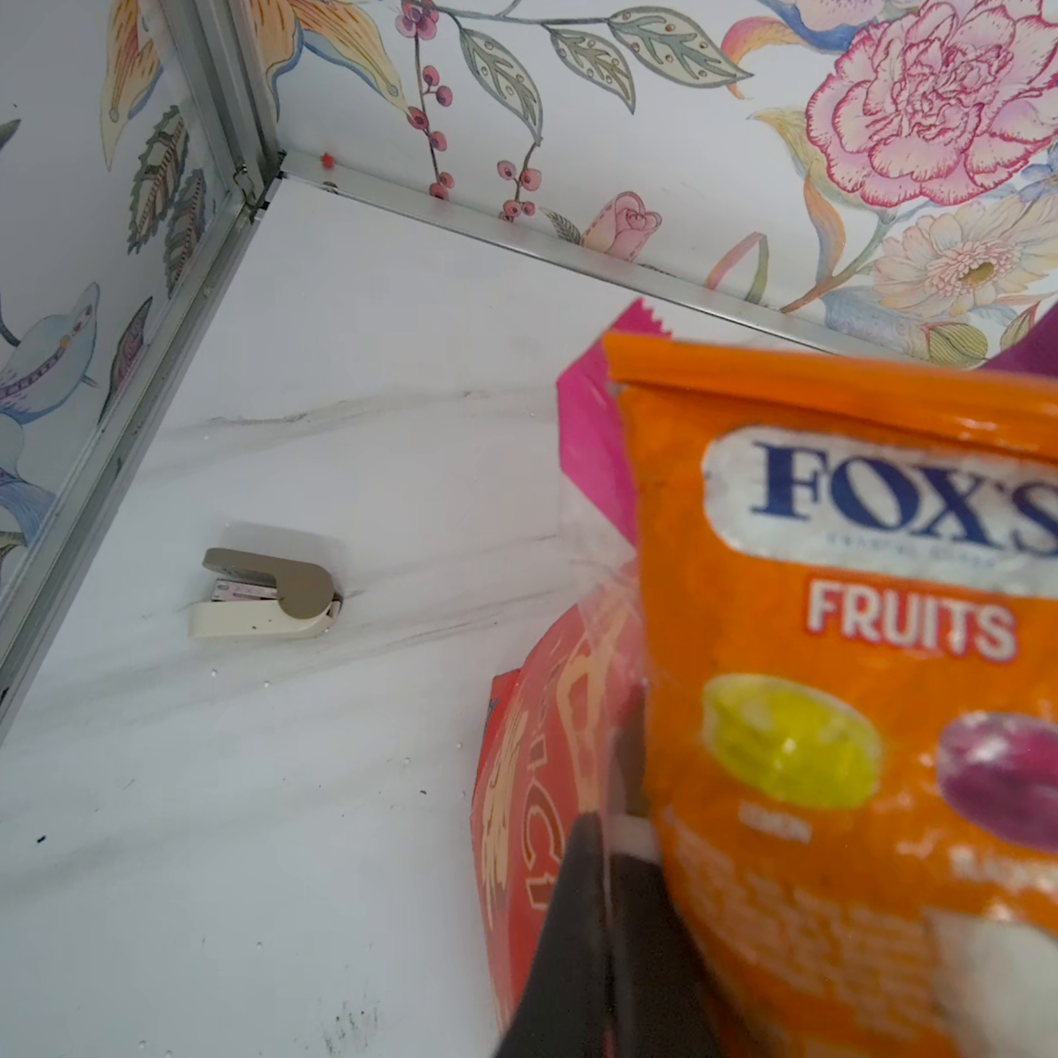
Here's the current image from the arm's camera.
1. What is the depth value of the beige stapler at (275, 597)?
around 297 mm
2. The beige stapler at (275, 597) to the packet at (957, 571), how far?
around 311 mm
